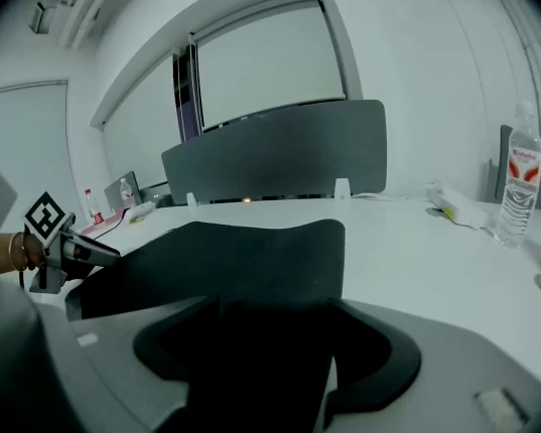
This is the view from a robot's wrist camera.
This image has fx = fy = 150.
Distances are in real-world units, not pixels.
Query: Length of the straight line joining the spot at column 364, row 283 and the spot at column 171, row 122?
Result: approximately 106.7 cm
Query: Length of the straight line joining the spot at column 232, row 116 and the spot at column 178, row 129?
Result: approximately 33.2 cm
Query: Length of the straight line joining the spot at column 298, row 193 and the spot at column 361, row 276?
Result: approximately 30.7 cm
